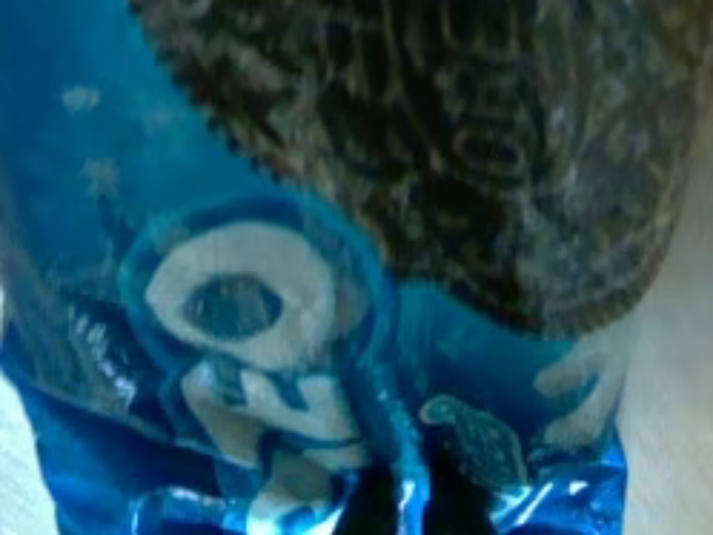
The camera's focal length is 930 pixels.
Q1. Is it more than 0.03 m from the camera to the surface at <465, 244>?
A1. yes

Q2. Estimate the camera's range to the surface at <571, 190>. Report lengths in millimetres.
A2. 73 mm or so.

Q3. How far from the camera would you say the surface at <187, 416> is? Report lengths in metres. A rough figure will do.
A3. Estimated at 0.09 m.

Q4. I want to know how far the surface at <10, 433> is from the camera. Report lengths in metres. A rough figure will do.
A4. It's roughly 0.11 m from the lens.

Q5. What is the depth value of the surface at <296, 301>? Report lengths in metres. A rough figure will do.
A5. Depth: 0.08 m.

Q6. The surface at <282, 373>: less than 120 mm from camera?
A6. yes

